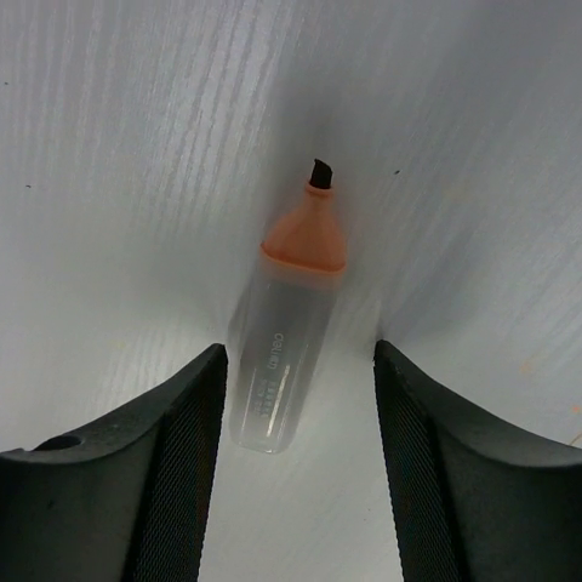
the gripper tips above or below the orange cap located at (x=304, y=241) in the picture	below
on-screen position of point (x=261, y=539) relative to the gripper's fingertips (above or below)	below
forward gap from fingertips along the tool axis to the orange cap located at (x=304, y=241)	1.0 centimeters
